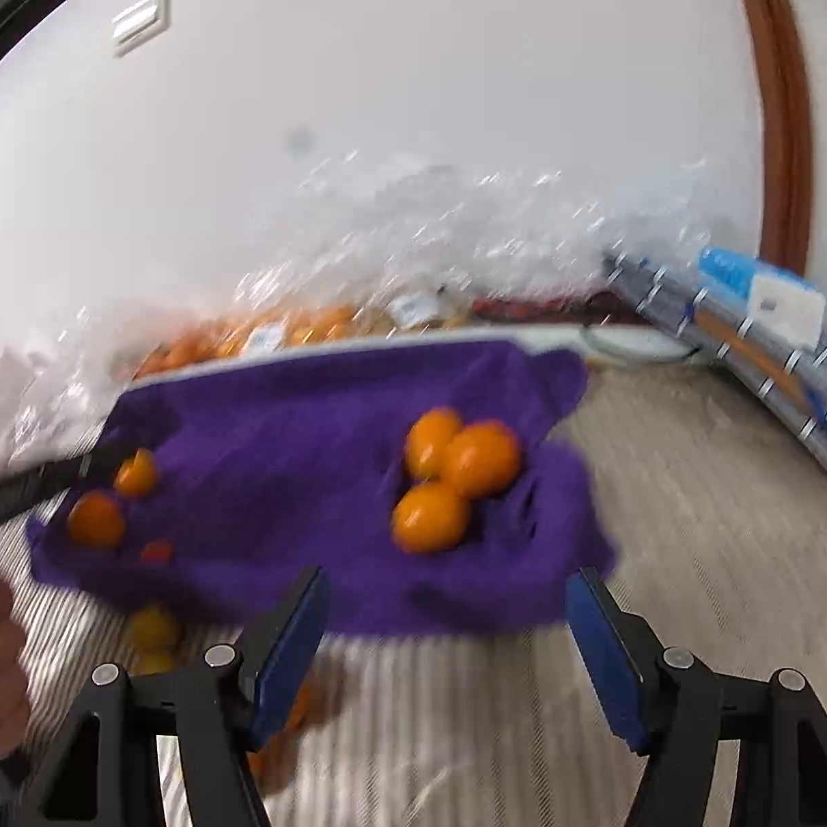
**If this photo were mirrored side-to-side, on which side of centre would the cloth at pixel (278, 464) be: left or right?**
right

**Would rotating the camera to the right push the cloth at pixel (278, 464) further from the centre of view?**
yes

